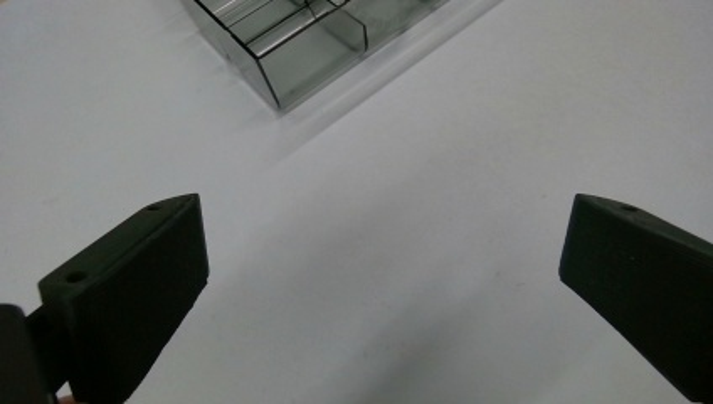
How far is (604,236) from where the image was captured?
80 millimetres

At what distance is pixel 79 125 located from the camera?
0.23m

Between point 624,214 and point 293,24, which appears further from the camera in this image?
point 293,24

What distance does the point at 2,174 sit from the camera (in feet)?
0.72

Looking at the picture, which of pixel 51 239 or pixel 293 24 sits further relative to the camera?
pixel 293 24

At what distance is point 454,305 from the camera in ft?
0.49

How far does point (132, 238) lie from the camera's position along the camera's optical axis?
0.07 metres

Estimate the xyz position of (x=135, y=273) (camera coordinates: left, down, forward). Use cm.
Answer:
(4.1, 1.3, 6.6)

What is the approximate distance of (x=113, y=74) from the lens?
246 millimetres

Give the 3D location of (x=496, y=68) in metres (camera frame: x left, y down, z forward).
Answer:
(-0.077, -0.074, 0.200)

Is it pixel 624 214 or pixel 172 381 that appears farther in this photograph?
pixel 172 381

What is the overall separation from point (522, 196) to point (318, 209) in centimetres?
9.5

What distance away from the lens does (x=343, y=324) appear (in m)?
0.15

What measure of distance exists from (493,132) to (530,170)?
27 mm

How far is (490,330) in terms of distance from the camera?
143 millimetres

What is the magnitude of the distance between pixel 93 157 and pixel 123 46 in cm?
9.6

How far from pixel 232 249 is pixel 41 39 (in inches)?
10.03

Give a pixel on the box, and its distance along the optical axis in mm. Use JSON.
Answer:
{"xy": [311, 51], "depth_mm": 183}
